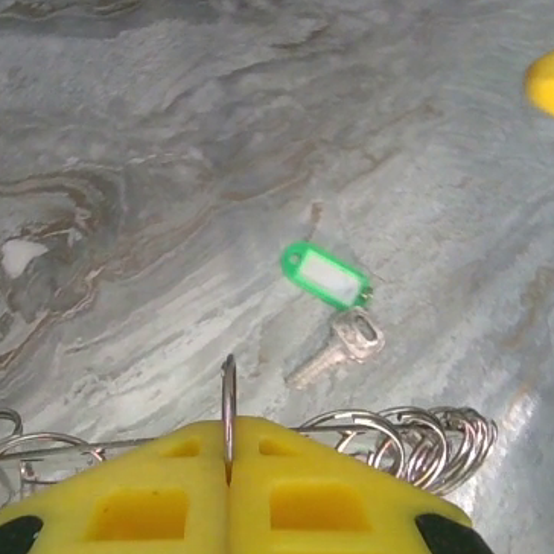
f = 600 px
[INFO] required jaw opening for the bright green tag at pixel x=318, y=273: 2.1 cm.
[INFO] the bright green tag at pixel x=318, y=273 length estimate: 4.7 cm.
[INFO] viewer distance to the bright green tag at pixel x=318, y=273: 30.0 cm.
